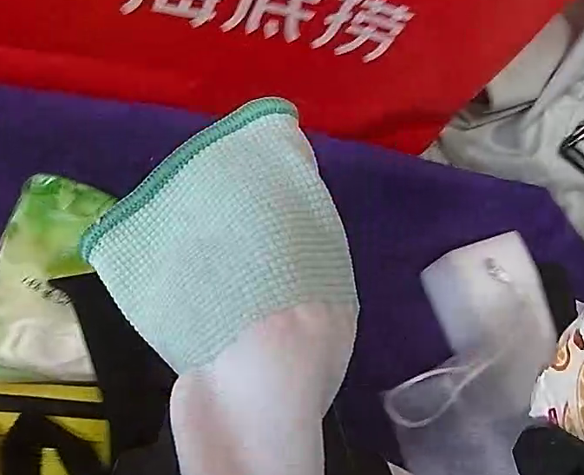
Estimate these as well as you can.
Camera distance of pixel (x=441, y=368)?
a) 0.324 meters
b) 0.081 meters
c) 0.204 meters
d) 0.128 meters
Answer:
c) 0.204 meters
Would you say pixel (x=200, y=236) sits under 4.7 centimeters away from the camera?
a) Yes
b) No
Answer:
b) No
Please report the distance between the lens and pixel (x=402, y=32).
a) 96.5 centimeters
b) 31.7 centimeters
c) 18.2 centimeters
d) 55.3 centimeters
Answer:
c) 18.2 centimeters
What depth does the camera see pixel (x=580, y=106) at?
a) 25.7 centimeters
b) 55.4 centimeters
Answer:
a) 25.7 centimeters
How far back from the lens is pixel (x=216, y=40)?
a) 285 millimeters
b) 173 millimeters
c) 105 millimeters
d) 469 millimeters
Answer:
b) 173 millimeters
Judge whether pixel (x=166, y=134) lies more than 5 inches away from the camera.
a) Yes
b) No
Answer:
a) Yes
